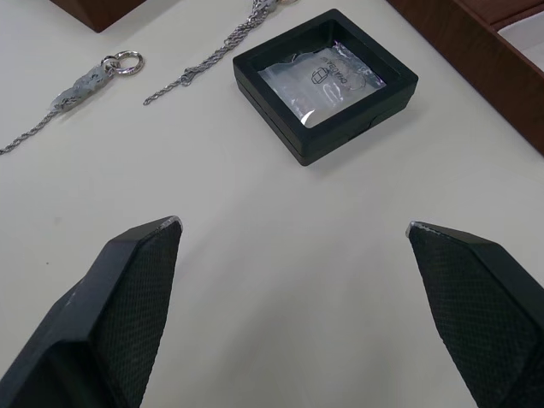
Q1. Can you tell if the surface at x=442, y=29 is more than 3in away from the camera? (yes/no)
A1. Yes

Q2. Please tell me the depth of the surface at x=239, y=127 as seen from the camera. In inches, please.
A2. About 7.1in

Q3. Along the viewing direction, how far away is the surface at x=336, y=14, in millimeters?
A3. About 186mm

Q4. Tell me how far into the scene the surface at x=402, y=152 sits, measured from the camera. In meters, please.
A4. About 0.164m

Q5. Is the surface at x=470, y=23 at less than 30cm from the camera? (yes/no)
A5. Yes

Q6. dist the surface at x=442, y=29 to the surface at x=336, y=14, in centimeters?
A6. About 5.9cm

